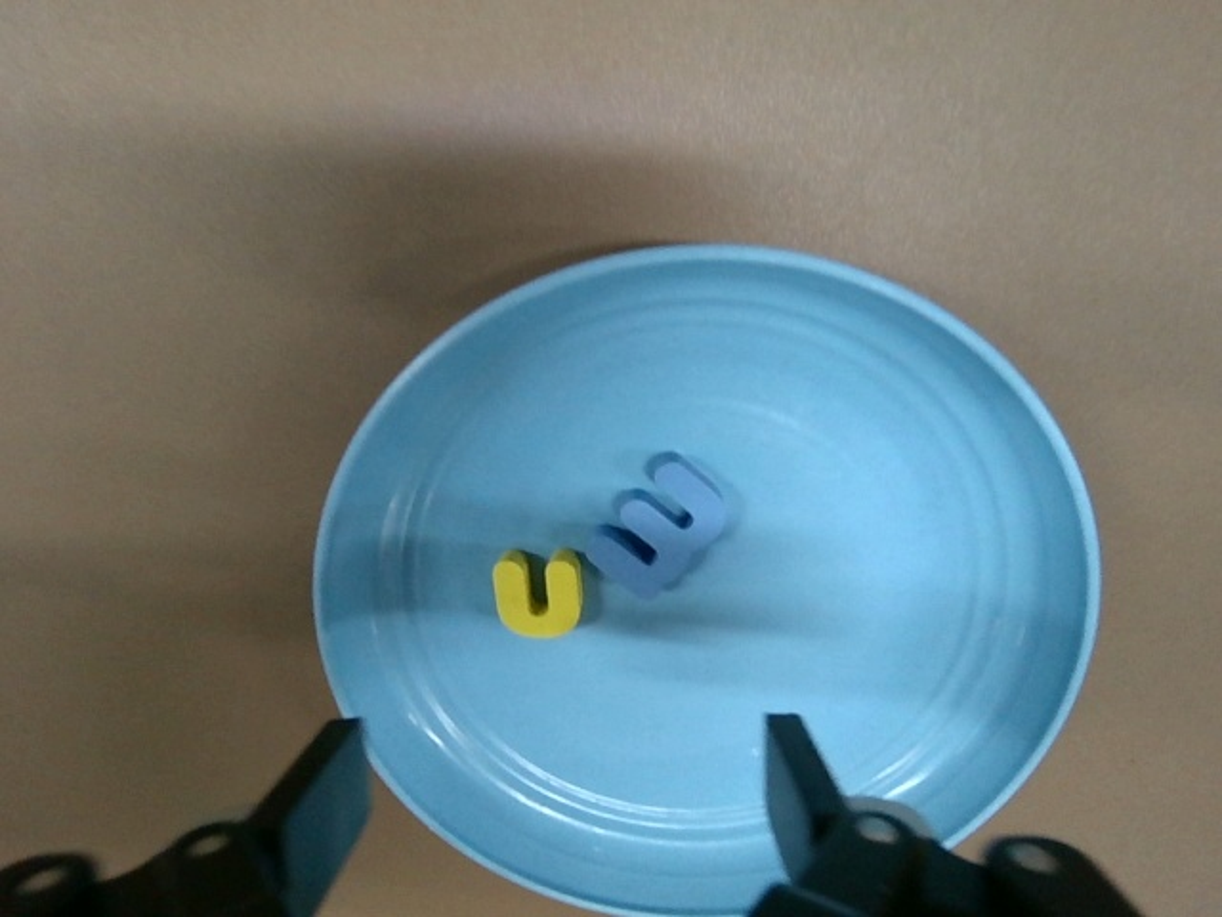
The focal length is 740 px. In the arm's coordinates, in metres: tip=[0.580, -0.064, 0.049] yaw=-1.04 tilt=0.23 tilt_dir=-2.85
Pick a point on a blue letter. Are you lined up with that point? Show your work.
Blue letter: at (661, 522)
Spot straight below the gripper: (584, 619)
Error right in the picture: about 0.021 m
Error up in the picture: about 0.030 m
Picture right, in the arm's axes = (cos(yaw), sin(yaw)) = (cos(-1.04), sin(-1.04)) = (0.506, -0.862)
Picture up, in the arm's axes = (-sin(yaw), cos(yaw)) = (0.862, 0.506)
Move = error right * picture right + error up * picture up = 0.021 * (0.506, -0.862) + 0.030 * (0.862, 0.506) = (0.036, -0.003) m
Goal = tip + move = (0.580, -0.064) + (0.036, -0.003) = (0.616, -0.067) m
Distance to move = sqrt(0.036^2 + (-0.003)^2) = 0.036 m
Lined up (within 0.02 m)? 0.036 >= 0.02, so no
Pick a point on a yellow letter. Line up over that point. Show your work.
Yellow letter: at (539, 621)
Spot straight below the gripper: (584, 619)
Error right in the picture: about -0.011 m
Error up in the picture: about 0.003 m
Picture right, in the arm's axes = (cos(yaw), sin(yaw)) = (cos(-1.04), sin(-1.04)) = (0.506, -0.862)
Picture up, in the arm's axes = (-sin(yaw), cos(yaw)) = (0.862, 0.506)
Move = error right * picture right + error up * picture up = -0.011 * (0.506, -0.862) + 0.003 * (0.862, 0.506) = (-0.003, 0.011) m
Goal = tip + move = (0.580, -0.064) + (-0.003, 0.011) = (0.577, -0.053) m
Distance to move = sqrt((-0.003)^2 + 0.011^2) = 0.011 m
Lined up to begin with (within 0.02 m)? 0.011 < 0.02, so yes
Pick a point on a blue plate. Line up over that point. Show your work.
Blue plate: at (917, 480)
Spot straight below the gripper: (584, 619)
Error right in the picture: about 0.087 m
Error up in the picture: about 0.043 m
Picture right, in the arm's axes = (cos(yaw), sin(yaw)) = (cos(-1.04), sin(-1.04)) = (0.506, -0.862)
Picture up, in the arm's axes = (-sin(yaw), cos(yaw)) = (0.862, 0.506)
Move = error right * picture right + error up * picture up = 0.087 * (0.506, -0.862) + 0.043 * (0.862, 0.506) = (0.081, -0.053) m
Goal = tip + move = (0.580, -0.064) + (0.081, -0.053) = (0.661, -0.117) m
Distance to move = sqrt(0.081^2 + (-0.053)^2) = 0.097 m
Lined up to begin with (within 0.02 m)? 0.097 >= 0.02, so no
